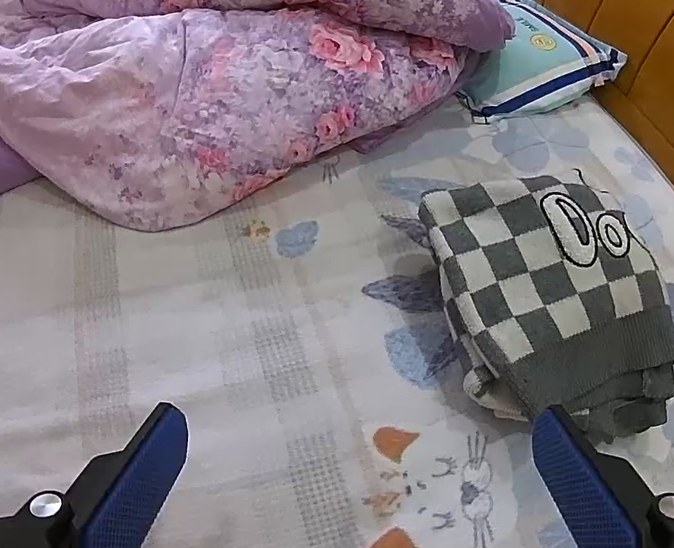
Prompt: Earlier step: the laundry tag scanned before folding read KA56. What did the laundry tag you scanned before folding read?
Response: KA56

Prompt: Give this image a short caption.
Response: Folded checkered knitwear on a bed

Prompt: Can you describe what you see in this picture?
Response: A folded grey and white checkered garment lies on a bed with a patterned sheet, near a purple floral quilt and a light blue-green pillow, with two gripper fingers visible at the bottom.

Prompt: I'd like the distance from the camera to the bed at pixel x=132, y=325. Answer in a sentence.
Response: The picture puts the bed at pixel x=132, y=325 at a depth of 57.5 cm.

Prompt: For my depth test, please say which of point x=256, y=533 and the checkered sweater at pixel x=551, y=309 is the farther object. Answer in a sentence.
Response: Of point x=256, y=533 and the checkered sweater at pixel x=551, y=309, the one with the larger depth is the checkered sweater at pixel x=551, y=309.

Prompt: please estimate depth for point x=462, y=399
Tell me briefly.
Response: Point x=462, y=399 lies at roughly 54.6 cm from the camera.

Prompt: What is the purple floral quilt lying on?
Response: The bed

